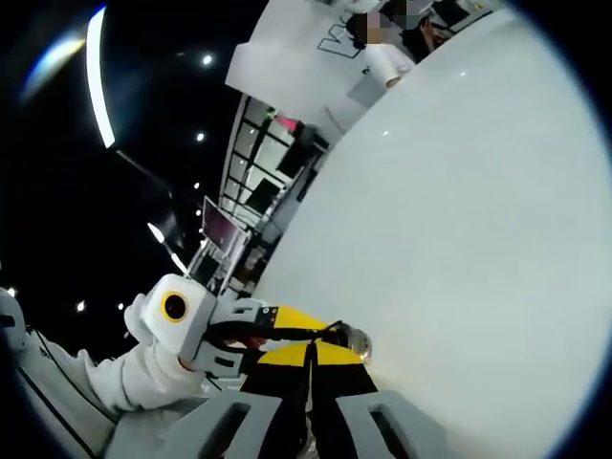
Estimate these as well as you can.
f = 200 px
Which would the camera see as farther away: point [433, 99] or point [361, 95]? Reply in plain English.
Of the two, point [433, 99] and point [361, 95], the farther is point [361, 95].
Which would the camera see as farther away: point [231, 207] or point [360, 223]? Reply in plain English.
Of the two, point [231, 207] and point [360, 223], the farther is point [231, 207].
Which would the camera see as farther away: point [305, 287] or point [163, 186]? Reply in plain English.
Of the two, point [305, 287] and point [163, 186], the farther is point [163, 186].
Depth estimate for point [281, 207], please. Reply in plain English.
From the lens, point [281, 207] is about 90.5 in away.
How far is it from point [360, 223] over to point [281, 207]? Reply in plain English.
Straight-line distance, point [360, 223] to point [281, 207]: 83.4 in.
